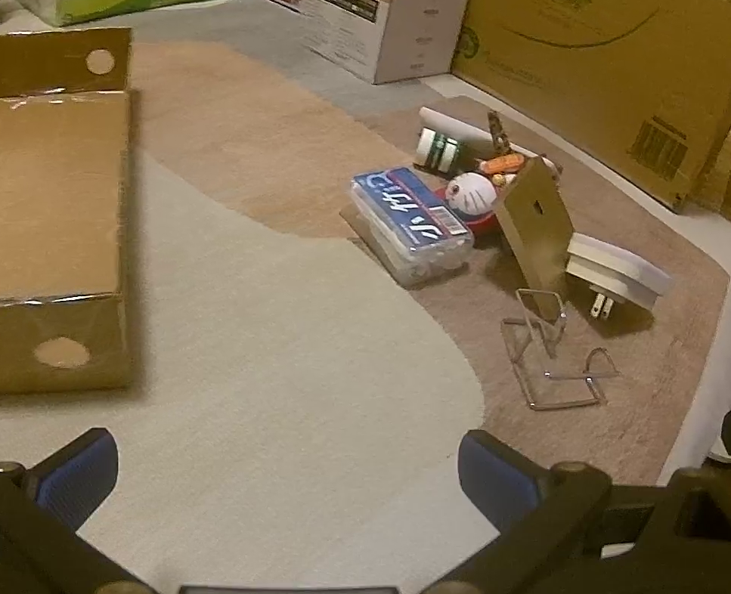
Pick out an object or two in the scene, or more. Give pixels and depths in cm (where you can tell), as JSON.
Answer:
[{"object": "green band", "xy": [441, 145]}, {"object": "small round figurine", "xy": [471, 194], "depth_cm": 38.4}, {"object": "pale blanket", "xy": [274, 349], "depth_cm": 29.8}]

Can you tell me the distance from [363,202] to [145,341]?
169mm

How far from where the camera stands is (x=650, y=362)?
1.177ft

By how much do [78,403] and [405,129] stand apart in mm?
381

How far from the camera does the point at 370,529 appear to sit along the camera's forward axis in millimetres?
238

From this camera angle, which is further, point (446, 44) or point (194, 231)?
point (446, 44)

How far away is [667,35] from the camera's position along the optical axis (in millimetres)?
447

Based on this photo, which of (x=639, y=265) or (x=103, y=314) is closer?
(x=103, y=314)

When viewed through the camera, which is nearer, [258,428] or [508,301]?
[258,428]

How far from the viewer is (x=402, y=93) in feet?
1.869

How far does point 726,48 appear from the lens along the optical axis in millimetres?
411

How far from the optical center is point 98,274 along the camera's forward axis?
0.996 ft

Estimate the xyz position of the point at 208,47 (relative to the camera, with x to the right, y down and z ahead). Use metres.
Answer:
(-0.168, -0.279, 0.567)

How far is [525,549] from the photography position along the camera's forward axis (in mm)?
72

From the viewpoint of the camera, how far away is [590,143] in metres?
0.564

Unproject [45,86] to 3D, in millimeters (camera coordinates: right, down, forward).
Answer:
(-286, -195, 428)

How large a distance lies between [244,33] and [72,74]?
0.248m

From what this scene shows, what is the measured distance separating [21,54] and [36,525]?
1.593ft
